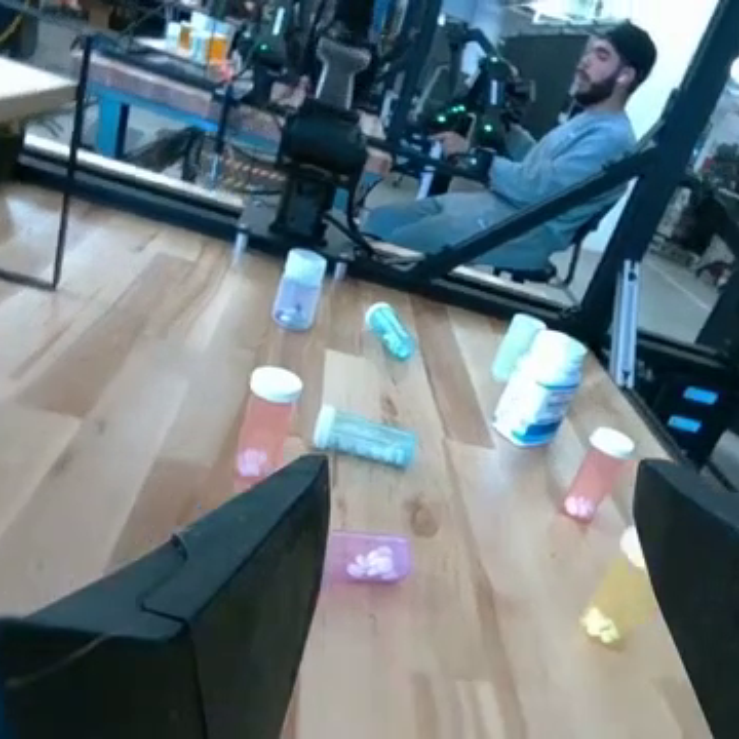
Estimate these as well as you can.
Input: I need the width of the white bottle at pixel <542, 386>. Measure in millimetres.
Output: Around 50 millimetres.
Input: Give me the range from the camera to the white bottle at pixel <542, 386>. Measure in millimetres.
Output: Around 498 millimetres.
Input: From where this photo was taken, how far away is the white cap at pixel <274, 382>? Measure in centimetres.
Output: Around 34.9 centimetres.
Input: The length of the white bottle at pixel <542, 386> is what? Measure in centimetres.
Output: Around 9.0 centimetres.
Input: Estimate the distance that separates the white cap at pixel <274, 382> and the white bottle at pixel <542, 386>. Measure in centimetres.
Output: Around 22.2 centimetres.
